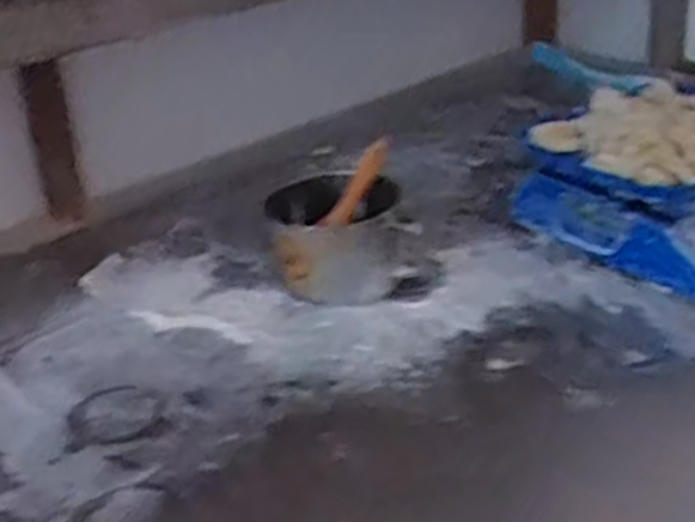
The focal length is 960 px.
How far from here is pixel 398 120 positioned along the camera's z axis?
120.1 cm

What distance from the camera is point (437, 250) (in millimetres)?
1040

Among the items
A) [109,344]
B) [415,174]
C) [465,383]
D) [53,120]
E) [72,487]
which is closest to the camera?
[72,487]

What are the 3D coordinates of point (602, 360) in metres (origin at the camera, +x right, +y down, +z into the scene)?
(0.222, 0.087, 0.824)

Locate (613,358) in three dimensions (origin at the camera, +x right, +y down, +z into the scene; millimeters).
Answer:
(233, 85, 830)

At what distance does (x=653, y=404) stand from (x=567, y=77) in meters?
0.433

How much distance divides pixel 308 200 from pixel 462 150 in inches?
10.15

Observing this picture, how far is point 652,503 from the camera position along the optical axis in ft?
2.175

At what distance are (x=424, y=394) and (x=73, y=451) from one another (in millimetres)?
288

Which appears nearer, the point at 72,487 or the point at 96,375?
the point at 72,487

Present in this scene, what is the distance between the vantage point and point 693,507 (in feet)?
2.151

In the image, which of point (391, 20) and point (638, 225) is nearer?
point (638, 225)

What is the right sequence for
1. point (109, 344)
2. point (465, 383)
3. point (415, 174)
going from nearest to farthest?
point (465, 383) → point (109, 344) → point (415, 174)

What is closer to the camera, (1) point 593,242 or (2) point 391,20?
(1) point 593,242

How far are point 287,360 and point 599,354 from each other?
0.276 meters

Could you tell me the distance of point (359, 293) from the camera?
0.917 metres

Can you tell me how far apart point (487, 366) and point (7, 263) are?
54.5 cm

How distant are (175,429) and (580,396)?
33.6cm

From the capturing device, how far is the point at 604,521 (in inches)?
25.00

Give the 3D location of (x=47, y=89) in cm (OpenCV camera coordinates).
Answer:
(-33.5, -19.2, 108.0)

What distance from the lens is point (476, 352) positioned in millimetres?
840

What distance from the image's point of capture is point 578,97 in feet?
3.505

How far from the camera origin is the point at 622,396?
0.789m
